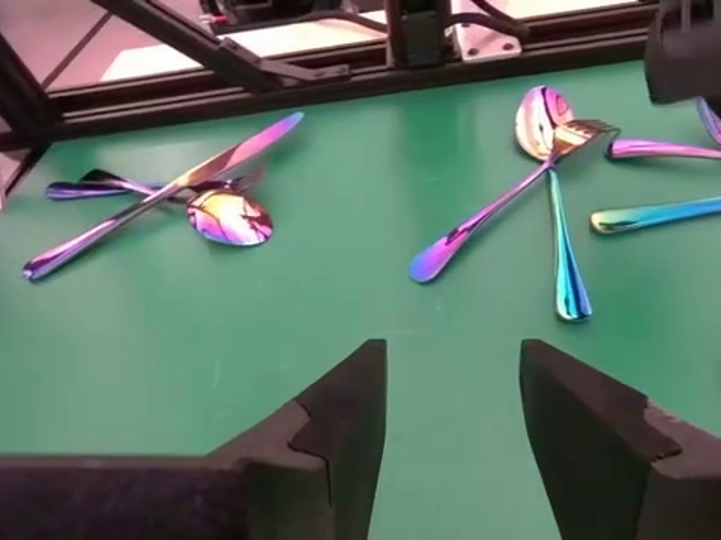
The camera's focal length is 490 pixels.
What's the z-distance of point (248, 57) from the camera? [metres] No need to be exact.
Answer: ~0.42m
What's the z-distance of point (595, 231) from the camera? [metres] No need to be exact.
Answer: ~0.28m
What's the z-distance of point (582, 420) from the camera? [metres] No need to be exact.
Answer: ~0.07m
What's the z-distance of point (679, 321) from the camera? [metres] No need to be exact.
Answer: ~0.23m
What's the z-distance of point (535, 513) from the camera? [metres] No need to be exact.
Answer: ~0.19m
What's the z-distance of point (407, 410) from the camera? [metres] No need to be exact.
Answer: ~0.23m
